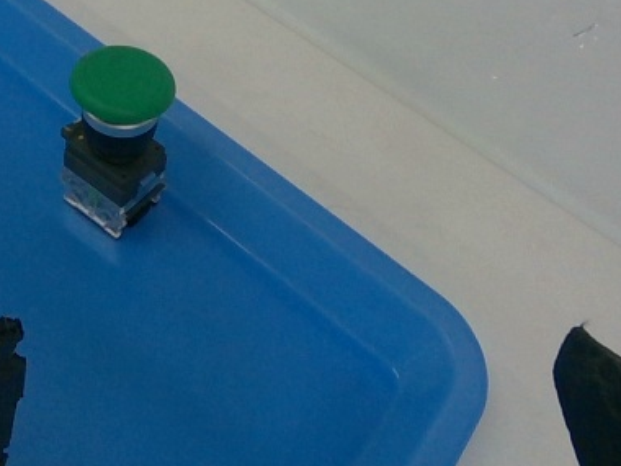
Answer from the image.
What translation, in meters, carries the fingertip point onto the green-capped button? Express it along the camera axes: x right, y down, z forward.
(-0.047, -0.065, 0.133)

